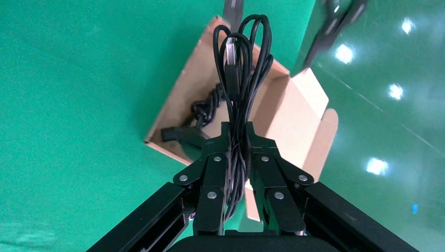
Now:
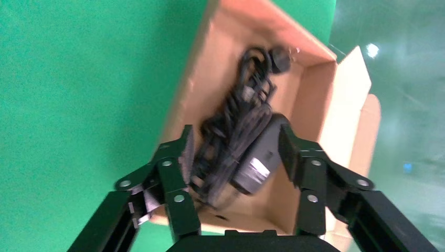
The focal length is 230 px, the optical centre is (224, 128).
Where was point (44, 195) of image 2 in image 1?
[87, 112]
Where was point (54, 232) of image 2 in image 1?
[88, 136]
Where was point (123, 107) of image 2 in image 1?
[140, 72]
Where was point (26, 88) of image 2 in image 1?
[89, 50]
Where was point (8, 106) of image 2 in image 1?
[79, 58]
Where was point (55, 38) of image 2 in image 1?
[110, 24]
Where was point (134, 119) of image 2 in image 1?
[146, 81]
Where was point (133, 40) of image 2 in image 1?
[154, 32]
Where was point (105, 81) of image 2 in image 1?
[133, 54]
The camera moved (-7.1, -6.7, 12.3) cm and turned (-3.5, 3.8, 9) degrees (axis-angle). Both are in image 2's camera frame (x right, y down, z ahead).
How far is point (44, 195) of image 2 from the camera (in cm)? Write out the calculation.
Same point in image 1: (87, 112)
Lens distortion: small
Corrected for the turn = (87, 112) rotated by (3.5, -3.8, -9) degrees = (63, 121)
Parallax in y = 121 − 195 = -74 px
Pixels from centre = 121 − 128 = -7 px
Depth = (focal length × move down − pixels from centre × move ahead) ÷ parallax = (230 × (-6.7) − (-7) × 12.3) ÷ (-74) = (-1541 − (-86.1)) ÷ (-74) = -1454.9 ÷ (-74) = 19.7 cm
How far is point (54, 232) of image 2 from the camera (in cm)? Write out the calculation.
Same point in image 1: (88, 136)
Lens distortion: small
Corrected for the turn = (88, 136) rotated by (3.5, -3.8, -9) degrees = (69, 145)
Parallax in y = 145 − 232 = -87 px
Pixels from centre = 145 − 128 = 17 px
Depth = (focal length × move down − pixels from centre × move ahead) ÷ parallax = (230 × (-6.7) − 17 × 12.3) ÷ (-87) = (-1541 − 209.1) ÷ (-87) = -1750.1 ÷ (-87) = 20.1 cm
